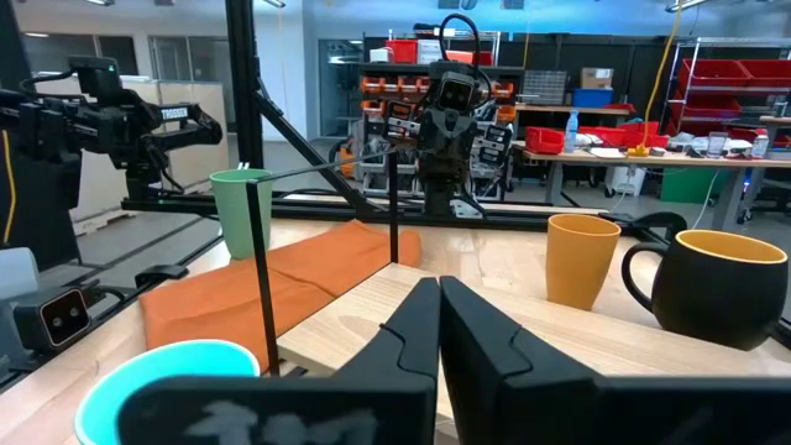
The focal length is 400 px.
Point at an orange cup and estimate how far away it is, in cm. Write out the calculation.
Location: (582, 258)
Edge pixels: (547, 252), (608, 267)
Apparent size = sqrt((608 - 547)^2 + (267 - 252)^2) = 63 px
Physical size ≈ 6.7 cm
Depth = focal length * physical size / apparent size = 400 * 6.7 / 63 = 42.5 cm
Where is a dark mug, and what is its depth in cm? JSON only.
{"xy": [710, 287], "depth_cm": 37.2}
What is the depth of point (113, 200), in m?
3.286
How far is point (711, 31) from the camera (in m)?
3.892
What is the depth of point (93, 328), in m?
0.411
